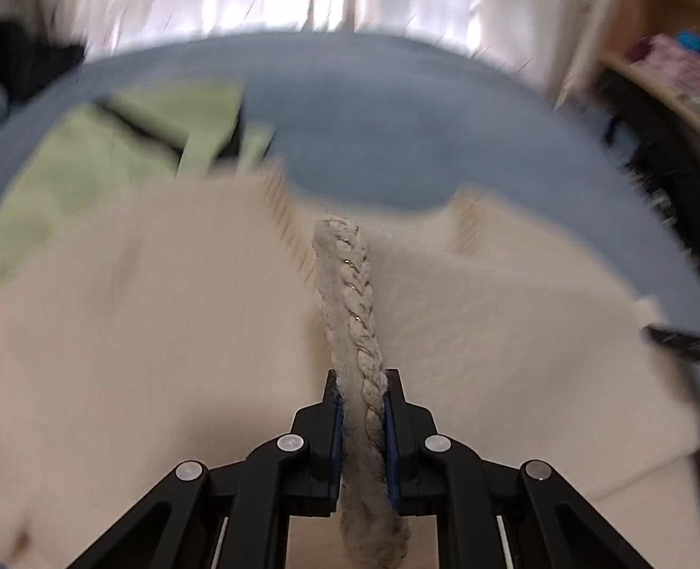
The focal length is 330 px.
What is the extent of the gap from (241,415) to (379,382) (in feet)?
0.27

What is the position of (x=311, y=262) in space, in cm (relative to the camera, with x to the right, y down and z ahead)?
(-2.5, -1.4, 21.3)

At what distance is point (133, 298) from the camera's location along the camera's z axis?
161 mm

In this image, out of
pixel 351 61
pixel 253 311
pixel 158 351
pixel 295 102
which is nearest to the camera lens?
pixel 158 351

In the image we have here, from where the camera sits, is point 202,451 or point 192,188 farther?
point 192,188

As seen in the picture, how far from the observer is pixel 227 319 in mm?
173

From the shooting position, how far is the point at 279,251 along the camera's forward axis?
0.21 metres

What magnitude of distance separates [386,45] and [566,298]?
772mm

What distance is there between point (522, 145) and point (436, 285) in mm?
378

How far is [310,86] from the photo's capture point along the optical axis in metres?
0.42

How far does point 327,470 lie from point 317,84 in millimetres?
499

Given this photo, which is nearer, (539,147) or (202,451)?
(202,451)

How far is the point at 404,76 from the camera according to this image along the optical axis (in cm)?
51.2

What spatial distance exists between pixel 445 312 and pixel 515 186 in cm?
25.0

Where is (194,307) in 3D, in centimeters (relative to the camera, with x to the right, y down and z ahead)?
(-8.7, 1.2, 17.0)

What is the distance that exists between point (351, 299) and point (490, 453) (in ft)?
0.40

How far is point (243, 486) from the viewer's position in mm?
59

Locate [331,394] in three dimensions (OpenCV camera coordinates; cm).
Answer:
(-0.6, 3.5, 10.2)

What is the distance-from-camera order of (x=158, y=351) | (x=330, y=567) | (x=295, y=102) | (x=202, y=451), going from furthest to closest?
1. (x=295, y=102)
2. (x=158, y=351)
3. (x=202, y=451)
4. (x=330, y=567)

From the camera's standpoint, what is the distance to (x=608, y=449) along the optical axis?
0.15m

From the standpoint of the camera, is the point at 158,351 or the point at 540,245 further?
the point at 540,245

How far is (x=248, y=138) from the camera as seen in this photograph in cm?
29.0

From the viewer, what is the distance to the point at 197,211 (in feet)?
0.64
